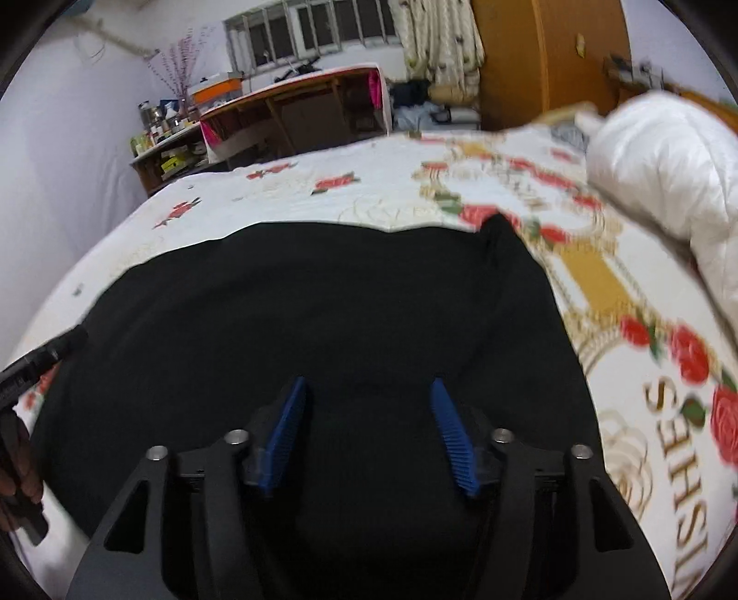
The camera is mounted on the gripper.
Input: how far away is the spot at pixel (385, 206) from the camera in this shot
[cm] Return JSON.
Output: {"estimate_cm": 44.1}
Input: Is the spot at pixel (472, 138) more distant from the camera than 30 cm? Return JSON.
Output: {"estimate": true}
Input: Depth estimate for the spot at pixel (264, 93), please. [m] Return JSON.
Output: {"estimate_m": 0.817}
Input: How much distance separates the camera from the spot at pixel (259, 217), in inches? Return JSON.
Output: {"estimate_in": 19.5}
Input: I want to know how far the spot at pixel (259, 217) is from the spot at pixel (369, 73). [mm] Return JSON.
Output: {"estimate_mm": 765}
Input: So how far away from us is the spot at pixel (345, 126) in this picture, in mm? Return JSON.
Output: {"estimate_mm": 1222}
